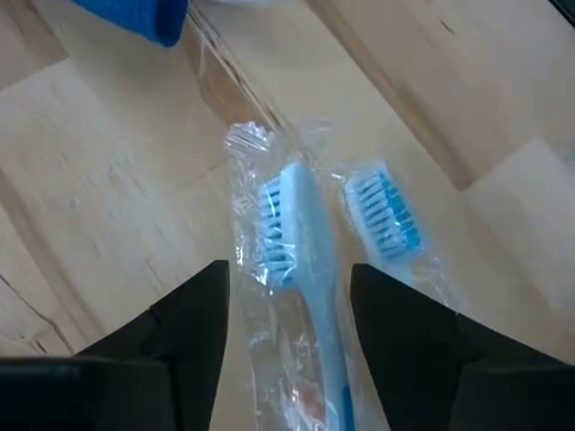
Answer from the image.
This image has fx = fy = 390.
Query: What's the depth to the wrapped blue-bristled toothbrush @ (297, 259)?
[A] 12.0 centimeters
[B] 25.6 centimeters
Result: [A] 12.0 centimeters
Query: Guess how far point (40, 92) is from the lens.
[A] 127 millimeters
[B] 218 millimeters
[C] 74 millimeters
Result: [A] 127 millimeters
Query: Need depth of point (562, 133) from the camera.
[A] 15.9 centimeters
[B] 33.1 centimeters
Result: [A] 15.9 centimeters
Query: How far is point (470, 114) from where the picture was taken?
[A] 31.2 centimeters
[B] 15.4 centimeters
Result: [B] 15.4 centimeters
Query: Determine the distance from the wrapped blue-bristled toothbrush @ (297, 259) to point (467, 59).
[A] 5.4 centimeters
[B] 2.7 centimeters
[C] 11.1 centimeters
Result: [C] 11.1 centimeters
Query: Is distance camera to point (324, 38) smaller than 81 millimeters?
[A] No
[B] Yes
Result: [A] No
